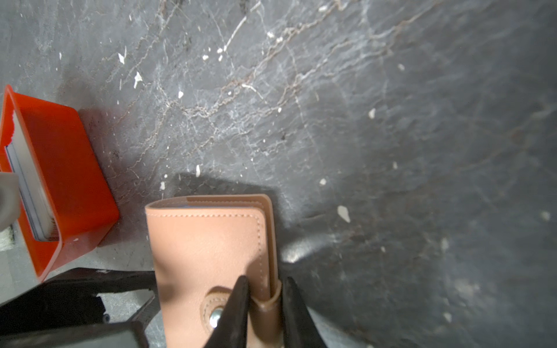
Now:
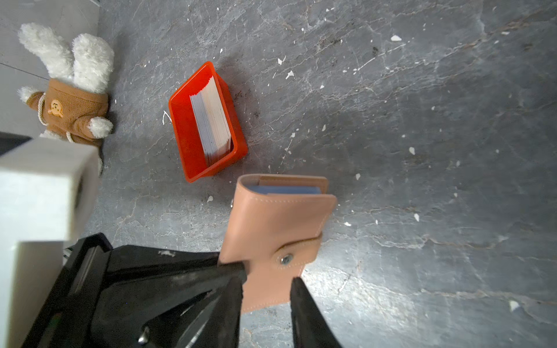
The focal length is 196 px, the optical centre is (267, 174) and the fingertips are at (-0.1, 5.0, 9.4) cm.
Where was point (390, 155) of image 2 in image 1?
[305, 223]
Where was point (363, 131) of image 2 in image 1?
[254, 175]
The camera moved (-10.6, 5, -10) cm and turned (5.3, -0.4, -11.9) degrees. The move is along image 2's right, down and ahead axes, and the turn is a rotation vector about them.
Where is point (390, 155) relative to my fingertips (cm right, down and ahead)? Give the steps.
Match in image 1: (305, 223)
Lens distortion: small
Corrected for the turn = (305, 223) rotated by (-5.3, 0.4, 11.9) degrees = (294, 250)
Disparity in x = 294 - 390 = -96 px
Pixels from centre = 294 - 267 = 27 px
Depth = (focal length × move right - pixels from centre × move ahead) / disparity = (196 × (-10.6) - 27 × (-10)) / (-96) = (-2077.6 - (-270)) / (-96) = -1807.6 / (-96) = 18.8 cm
Right of the camera ≈ 11.9 cm
Down from the camera ≈ -1.7 cm
Offset = (right, down, depth) - fingertips = (11.9, -1.7, 18.8) - (-0.1, 5.0, 9.4) = (12.0, -6.7, 9.4) cm
Is that point where the fingertips would close? no
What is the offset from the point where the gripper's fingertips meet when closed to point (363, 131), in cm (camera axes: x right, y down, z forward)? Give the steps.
Match in image 1: (254, 175)
Lens distortion: small
Corrected for the turn = (254, 175) rotated by (-5.3, 0.4, 11.9) degrees = (254, 190)
Disparity in x = 254 - 363 = -109 px
Pixels from centre = 254 - 267 = -13 px
Depth = (focal length × move right - pixels from centre × move ahead) / disparity = (196 × (-10.6) - (-13) × (-10)) / (-109) = (-2077.6 - 130) / (-109) = -2207.6 / (-109) = 20.3 cm
Right of the camera ≈ 10.1 cm
Down from the camera ≈ -4.2 cm
Offset = (right, down, depth) - fingertips = (10.1, -4.2, 20.3) - (-0.1, 5.0, 9.4) = (10.2, -9.2, 10.9) cm
Is that point where the fingertips would close? no
